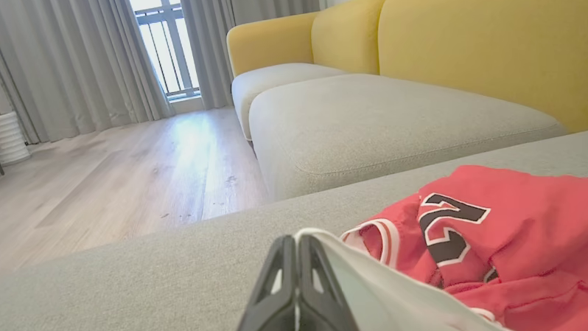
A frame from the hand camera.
How much distance separates the camera from the spot at [427, 202]? (Unit: meters)

About 0.260 meters

How much distance separates the camera from the spot at [239, 77]? (Unit: meters)

About 2.583 meters

How much distance separates the camera from the spot at [295, 107]? (Unit: meters)

About 1.060 meters

How much distance separates the camera from the spot at [438, 231]? (Unit: meters)

About 0.228 meters

How much distance separates the camera from the spot at [295, 95]? (Unit: meters)

About 1.210 meters

How much distance separates the camera from the spot at [459, 217]? (Unit: meters)

About 0.234 meters

Distance of the spot at [7, 31] from the lens? (Unit: meters)

About 3.226 meters

need distance the spot at [438, 231] to the spot at [295, 107]
(Unit: meters)

About 0.862 meters

